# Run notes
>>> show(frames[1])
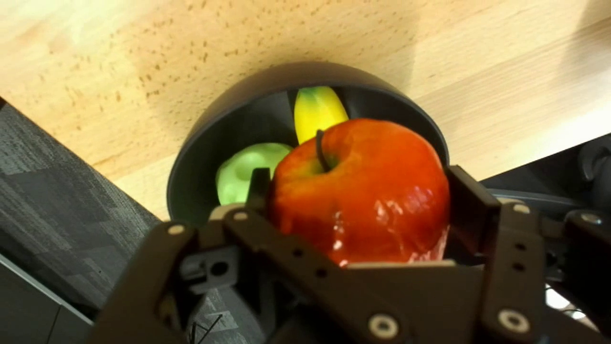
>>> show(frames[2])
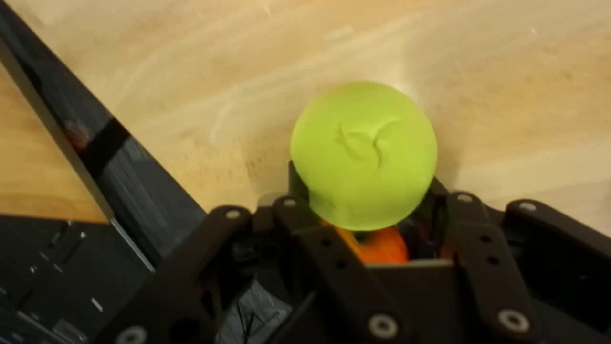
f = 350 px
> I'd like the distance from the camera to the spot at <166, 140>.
Estimated at 11.6 inches.
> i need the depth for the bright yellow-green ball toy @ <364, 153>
5.5 inches.
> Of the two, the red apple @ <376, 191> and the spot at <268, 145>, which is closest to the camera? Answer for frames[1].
It looks like the red apple @ <376, 191> is nearer.
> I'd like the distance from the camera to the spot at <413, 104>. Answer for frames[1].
The spot at <413, 104> sits about 6.7 inches away.
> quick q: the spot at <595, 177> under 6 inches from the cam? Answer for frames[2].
no
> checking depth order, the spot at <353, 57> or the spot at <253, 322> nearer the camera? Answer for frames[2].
I'd say the spot at <353, 57>.
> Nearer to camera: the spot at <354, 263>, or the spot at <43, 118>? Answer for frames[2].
The nearer one is the spot at <354, 263>.
